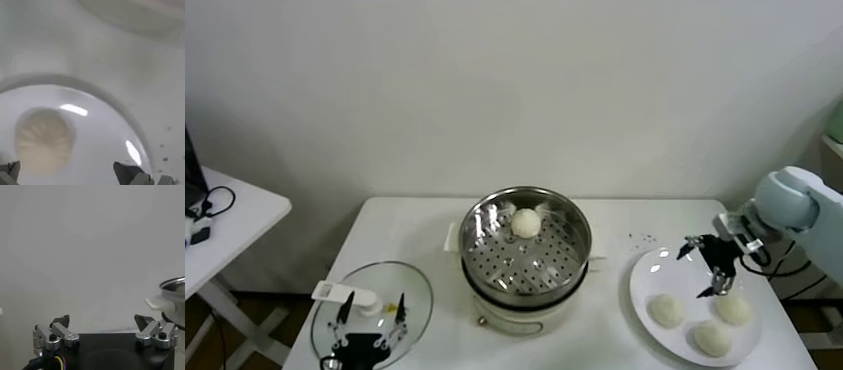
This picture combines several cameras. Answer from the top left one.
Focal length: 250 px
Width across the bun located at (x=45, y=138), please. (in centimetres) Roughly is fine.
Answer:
approximately 9 centimetres
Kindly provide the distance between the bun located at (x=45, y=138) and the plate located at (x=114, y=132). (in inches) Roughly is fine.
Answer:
approximately 4 inches
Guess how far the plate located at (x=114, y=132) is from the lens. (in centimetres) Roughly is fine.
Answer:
approximately 37 centimetres
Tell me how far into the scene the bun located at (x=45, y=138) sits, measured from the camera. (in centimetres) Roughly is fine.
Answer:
approximately 36 centimetres
